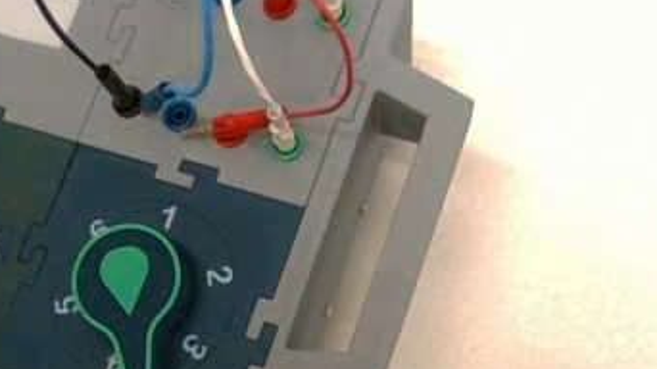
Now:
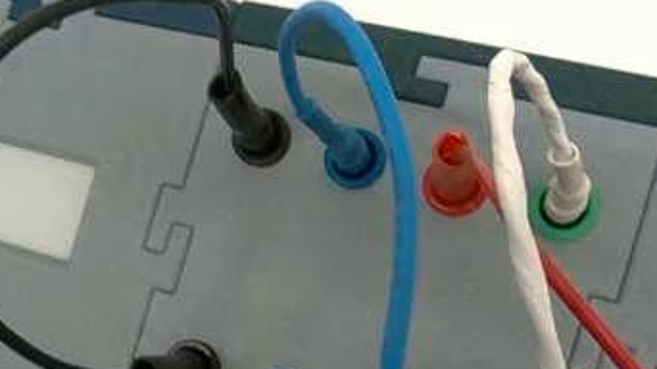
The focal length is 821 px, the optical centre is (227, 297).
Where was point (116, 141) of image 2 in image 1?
out of view
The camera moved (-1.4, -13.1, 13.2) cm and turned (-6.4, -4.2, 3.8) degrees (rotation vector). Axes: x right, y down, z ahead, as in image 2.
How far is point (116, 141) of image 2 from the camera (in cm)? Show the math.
In image 1: out of view, so can't triangulate
Estimated depth ≈ 20.3 cm
